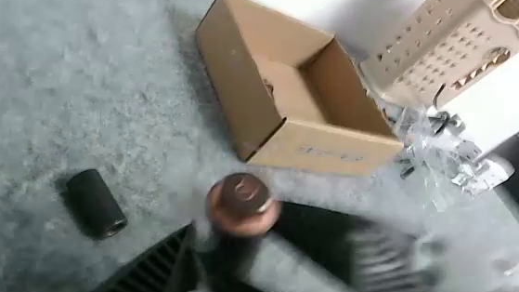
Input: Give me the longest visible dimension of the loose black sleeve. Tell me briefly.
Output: 3.6 centimetres end to end.
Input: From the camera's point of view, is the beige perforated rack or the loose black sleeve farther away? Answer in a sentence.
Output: The beige perforated rack sits farther back.
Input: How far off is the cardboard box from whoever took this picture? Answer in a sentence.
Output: I'd say 33.0 centimetres.
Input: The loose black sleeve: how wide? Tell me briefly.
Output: Maybe 2.2 centimetres.
